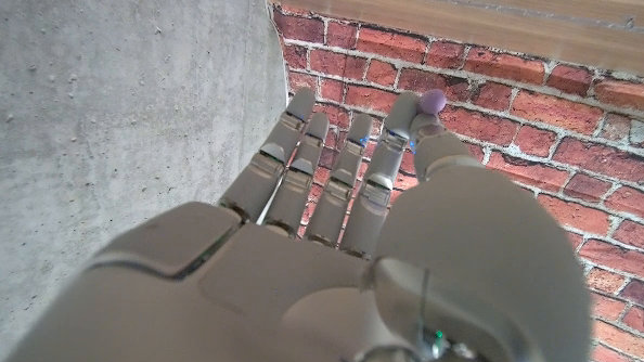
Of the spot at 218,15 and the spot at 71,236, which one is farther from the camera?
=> The spot at 218,15 is the farther one.
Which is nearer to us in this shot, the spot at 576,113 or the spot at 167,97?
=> The spot at 167,97 is closest.
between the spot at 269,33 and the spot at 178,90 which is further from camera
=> The more distant is the spot at 269,33.
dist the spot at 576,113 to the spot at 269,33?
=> About 78.1 cm, straight-line.
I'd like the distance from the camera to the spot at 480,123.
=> The spot at 480,123 sits about 59.7 cm away.
